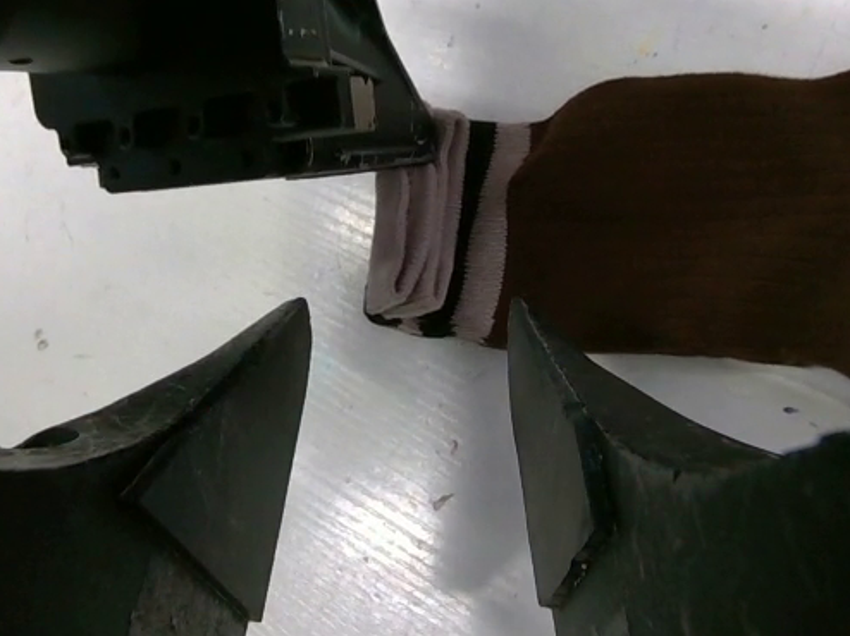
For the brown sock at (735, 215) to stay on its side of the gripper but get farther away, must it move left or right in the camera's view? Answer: Right.
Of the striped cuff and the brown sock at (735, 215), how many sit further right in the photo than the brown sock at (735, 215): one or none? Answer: None.
